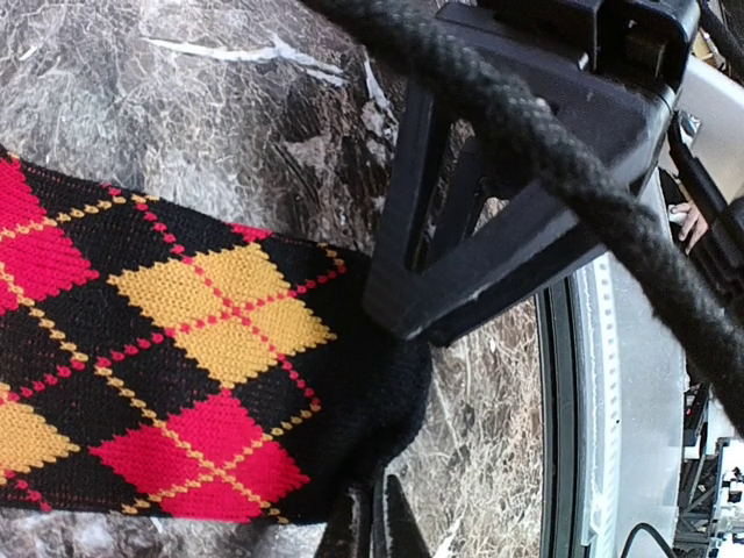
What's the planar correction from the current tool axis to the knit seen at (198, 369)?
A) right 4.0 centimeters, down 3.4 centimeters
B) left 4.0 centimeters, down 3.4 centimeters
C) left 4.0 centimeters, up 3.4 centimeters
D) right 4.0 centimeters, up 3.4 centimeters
C

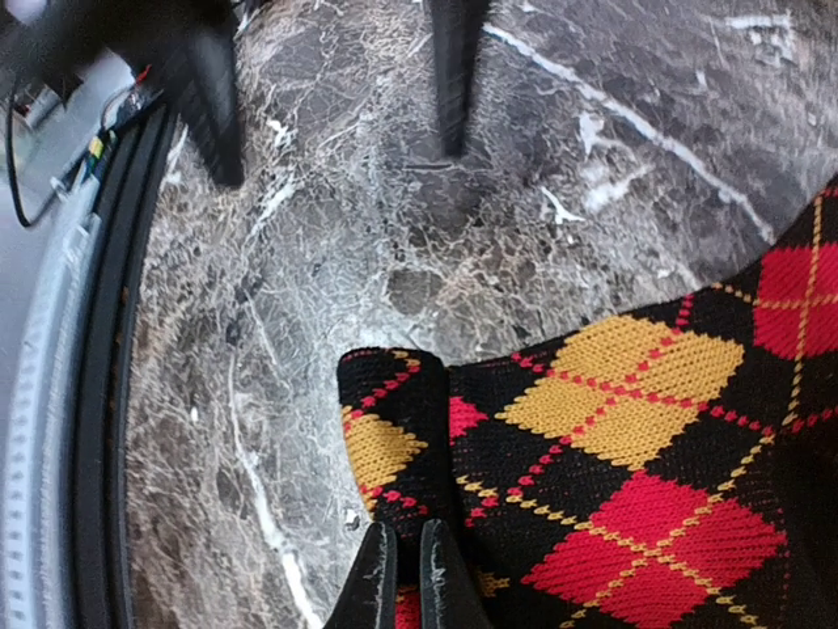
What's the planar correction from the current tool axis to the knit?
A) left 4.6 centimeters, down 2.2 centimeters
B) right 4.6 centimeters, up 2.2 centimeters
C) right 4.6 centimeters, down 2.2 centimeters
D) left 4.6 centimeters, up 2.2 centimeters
B

